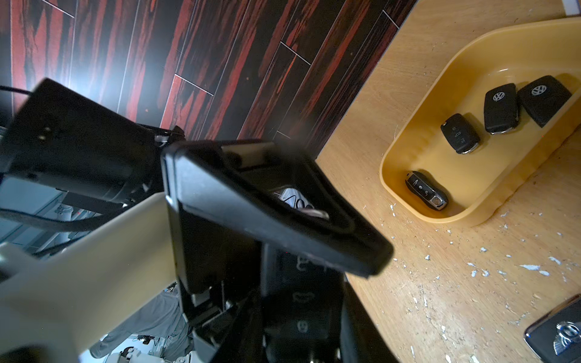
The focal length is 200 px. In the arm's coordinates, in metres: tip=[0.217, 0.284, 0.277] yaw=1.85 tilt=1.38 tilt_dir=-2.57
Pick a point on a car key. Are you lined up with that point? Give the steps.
Car key: pixel (300, 295)
Where the gripper would land if it went straight down: (518, 346)
Offset right in the image ≈ 0.016 m, after correcting for the viewing angle (in raw pixels, the point is left of the landing spot)
Offset up in the image ≈ -0.006 m, after correcting for the viewing angle (in raw pixels, the point is above the landing spot)
Image right, in the arm's axes = (cos(yaw), sin(yaw)) = (cos(1.85), sin(1.85)) = (-0.276, 0.961)
Image up, in the arm's axes = (-sin(yaw), cos(yaw)) = (-0.961, -0.276)
Move = offset right × image right + offset up × image up = 0.016 × (-0.276, 0.961) + (-0.006) × (-0.961, -0.276) = (0.001, 0.017) m
Target = tip + move = (0.217, 0.284) + (0.001, 0.017) = (0.218, 0.301) m
Length of the move = √(0.001² + 0.017²) = 0.017 m
Lined up (within 0.02 m)? 0.017 < 0.02, so yes
